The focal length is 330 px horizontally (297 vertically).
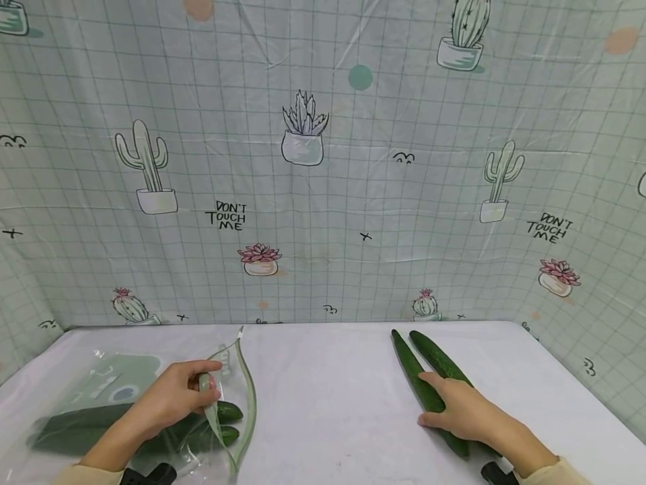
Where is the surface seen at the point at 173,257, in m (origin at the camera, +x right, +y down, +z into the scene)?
(-0.277, 0.031, 0.610)

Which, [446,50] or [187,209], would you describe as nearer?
[446,50]

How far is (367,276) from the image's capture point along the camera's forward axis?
0.678 metres

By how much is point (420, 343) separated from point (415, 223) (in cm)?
26.9

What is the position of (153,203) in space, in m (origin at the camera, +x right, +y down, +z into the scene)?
(-0.283, -0.072, 0.549)

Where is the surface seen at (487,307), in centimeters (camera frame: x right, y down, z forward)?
(37.8, 16.7, 75.3)

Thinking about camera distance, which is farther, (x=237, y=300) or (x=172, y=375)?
(x=237, y=300)

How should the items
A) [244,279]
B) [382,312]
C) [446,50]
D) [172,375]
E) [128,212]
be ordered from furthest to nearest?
[382,312] → [244,279] → [128,212] → [446,50] → [172,375]

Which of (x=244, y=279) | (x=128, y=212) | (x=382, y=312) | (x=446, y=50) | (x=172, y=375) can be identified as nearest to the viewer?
(x=172, y=375)

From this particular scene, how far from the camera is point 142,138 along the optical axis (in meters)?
0.501

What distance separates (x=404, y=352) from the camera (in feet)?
2.100

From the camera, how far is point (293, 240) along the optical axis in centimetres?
62.7

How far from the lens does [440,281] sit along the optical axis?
2.306ft

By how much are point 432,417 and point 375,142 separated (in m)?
0.482

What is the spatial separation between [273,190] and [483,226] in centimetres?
40.9

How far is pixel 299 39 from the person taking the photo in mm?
464

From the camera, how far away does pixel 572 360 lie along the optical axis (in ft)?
2.073

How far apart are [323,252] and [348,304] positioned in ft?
0.507

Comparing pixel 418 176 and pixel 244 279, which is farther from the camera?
pixel 244 279

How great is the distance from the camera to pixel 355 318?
737 millimetres

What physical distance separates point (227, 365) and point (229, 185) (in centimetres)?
33.9

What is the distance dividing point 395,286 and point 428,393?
23.5 centimetres

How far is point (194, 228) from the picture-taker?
587 millimetres
